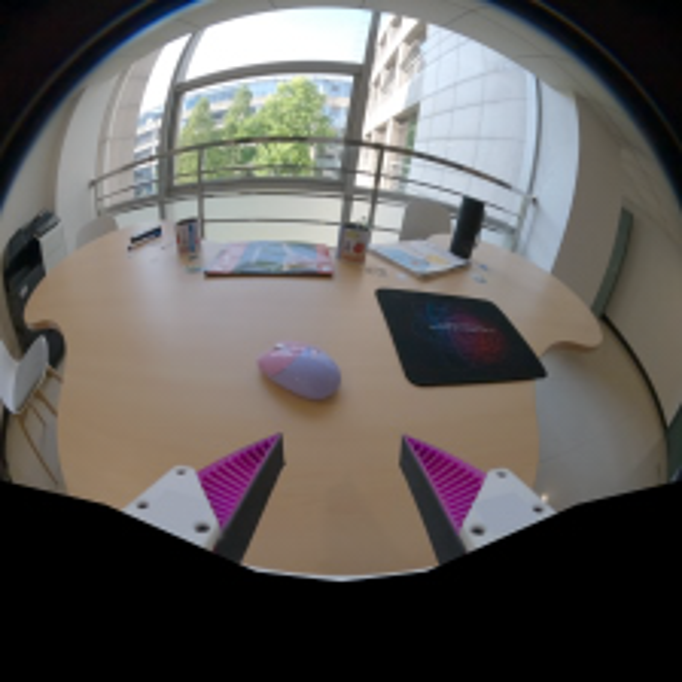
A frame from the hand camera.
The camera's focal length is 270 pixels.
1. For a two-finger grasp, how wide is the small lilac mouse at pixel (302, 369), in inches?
Something like 2.1 in.
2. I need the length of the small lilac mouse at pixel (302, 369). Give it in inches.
Approximately 3.4 in.
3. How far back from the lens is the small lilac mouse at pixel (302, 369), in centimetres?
Approximately 28.6 cm.
